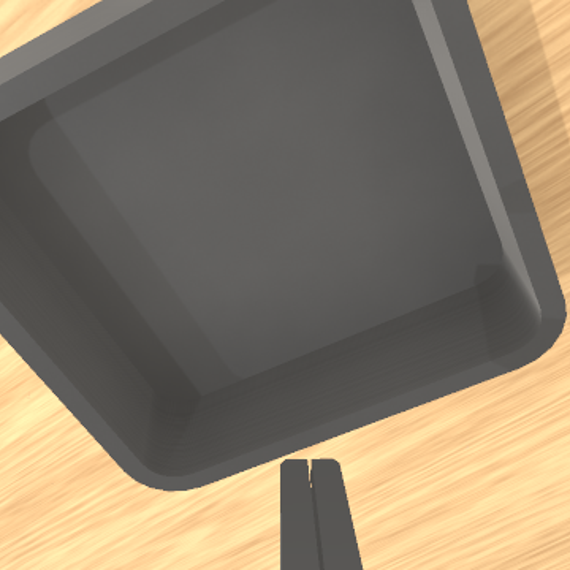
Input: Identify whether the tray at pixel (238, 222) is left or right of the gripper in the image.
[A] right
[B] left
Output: [B] left
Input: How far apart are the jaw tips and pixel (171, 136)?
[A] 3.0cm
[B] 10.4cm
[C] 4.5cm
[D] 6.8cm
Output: [B] 10.4cm
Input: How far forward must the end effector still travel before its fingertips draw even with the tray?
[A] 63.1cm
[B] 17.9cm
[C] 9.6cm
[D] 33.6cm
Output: [C] 9.6cm
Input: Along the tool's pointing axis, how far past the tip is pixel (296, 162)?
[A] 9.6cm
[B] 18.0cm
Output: [A] 9.6cm
